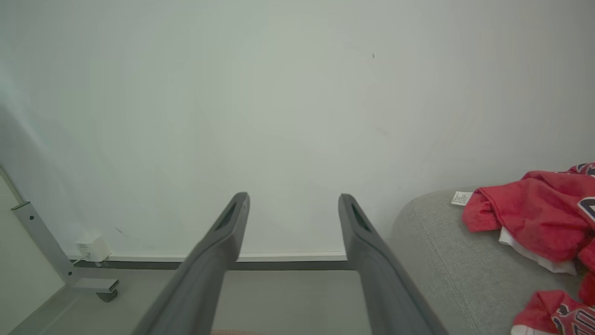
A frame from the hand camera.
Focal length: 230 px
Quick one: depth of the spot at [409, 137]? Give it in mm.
Approximately 527 mm

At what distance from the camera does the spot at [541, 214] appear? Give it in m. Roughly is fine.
Approximately 0.22 m

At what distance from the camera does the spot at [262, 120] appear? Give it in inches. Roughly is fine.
Approximately 22 in

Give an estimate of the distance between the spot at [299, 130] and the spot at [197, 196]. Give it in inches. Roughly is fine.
Approximately 15 in

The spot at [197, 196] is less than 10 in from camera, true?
No

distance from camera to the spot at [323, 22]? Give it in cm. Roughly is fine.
Approximately 45 cm

